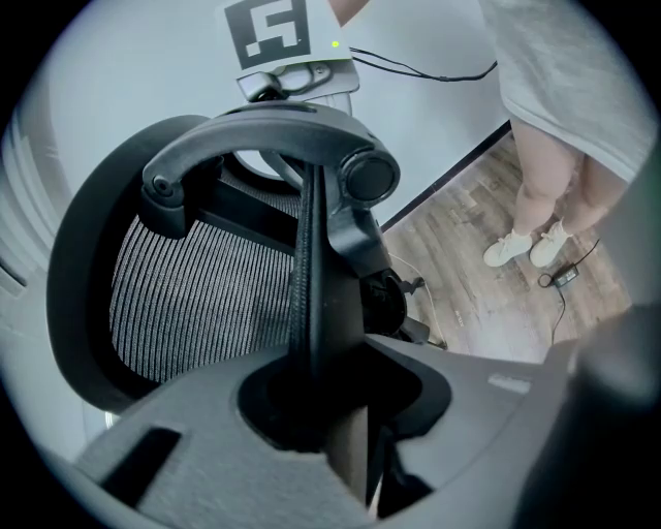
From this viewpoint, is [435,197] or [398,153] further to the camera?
[435,197]

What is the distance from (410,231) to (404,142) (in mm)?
557

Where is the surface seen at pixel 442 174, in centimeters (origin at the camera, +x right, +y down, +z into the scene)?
(69.3, -56.7, 79.1)

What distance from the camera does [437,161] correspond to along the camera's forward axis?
73.9 centimetres

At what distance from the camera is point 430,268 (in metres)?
0.826

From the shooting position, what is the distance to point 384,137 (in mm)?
646

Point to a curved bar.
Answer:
(257, 134)

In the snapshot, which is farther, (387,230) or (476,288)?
(387,230)

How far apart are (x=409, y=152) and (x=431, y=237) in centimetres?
51.1

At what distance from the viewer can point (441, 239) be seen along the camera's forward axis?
0.798 meters

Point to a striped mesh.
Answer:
(196, 300)

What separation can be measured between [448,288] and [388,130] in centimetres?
87.5

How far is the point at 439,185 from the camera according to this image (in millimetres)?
828

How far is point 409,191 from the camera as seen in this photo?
897mm

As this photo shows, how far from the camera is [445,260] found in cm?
75.6

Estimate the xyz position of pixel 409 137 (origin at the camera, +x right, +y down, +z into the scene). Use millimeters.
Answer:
(408, -673, 652)

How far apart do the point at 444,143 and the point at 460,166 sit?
190 millimetres

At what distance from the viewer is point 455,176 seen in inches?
29.78

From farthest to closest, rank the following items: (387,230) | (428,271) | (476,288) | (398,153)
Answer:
(387,230) > (428,271) > (398,153) > (476,288)
